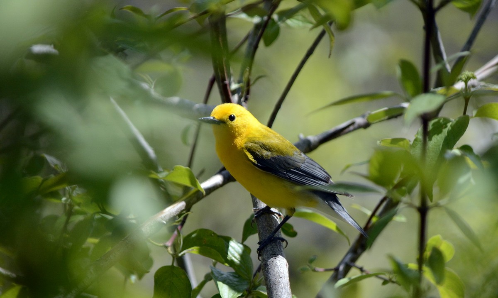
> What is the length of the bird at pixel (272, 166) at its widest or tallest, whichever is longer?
13 cm
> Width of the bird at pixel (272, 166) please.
4 cm
